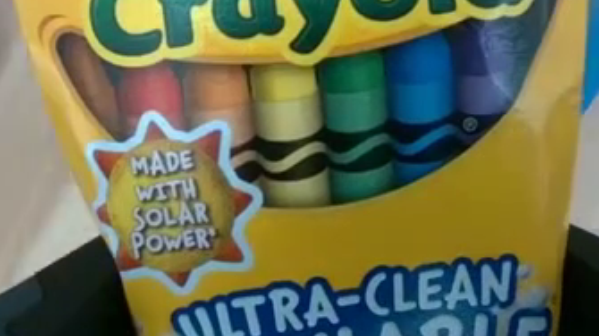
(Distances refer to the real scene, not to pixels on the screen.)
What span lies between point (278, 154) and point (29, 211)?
0.165 m

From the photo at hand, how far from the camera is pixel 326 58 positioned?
64 mm

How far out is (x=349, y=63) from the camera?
0.212 feet

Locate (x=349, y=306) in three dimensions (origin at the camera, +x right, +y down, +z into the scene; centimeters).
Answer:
(0.6, 1.7, 7.3)

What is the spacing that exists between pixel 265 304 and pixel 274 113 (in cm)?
2.4

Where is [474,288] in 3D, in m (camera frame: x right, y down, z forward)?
(0.021, 0.015, 0.074)

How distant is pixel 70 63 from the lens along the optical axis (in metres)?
0.064

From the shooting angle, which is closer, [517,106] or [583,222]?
[517,106]

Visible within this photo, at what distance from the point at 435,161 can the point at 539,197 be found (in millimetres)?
14

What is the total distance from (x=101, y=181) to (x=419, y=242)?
0.128 feet

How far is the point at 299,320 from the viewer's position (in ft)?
0.239

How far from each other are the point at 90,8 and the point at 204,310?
0.126ft

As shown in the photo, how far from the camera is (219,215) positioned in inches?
2.72

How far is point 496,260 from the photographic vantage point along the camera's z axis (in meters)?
0.073

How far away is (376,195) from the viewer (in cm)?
7.0

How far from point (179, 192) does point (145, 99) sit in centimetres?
1.2

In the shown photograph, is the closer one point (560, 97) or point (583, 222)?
point (560, 97)

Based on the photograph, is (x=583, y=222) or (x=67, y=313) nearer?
(x=67, y=313)

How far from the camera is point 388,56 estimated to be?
65 millimetres

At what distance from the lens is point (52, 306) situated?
6.6 cm

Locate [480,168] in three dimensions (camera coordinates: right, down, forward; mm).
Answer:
(21, 0, 70)
